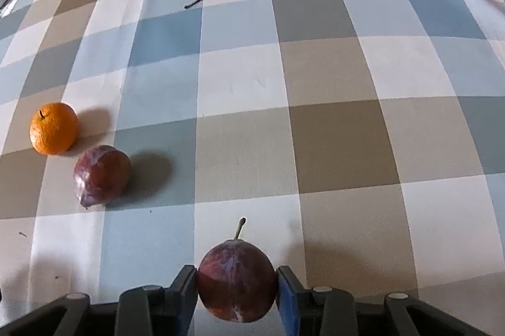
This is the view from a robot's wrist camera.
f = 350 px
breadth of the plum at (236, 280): 3.4 cm
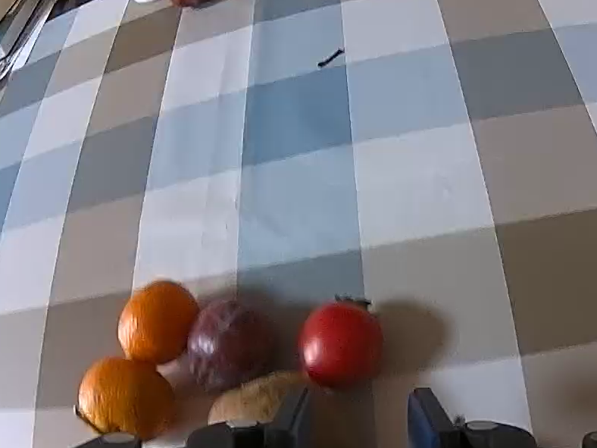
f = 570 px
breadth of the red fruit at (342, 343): 3.6 cm
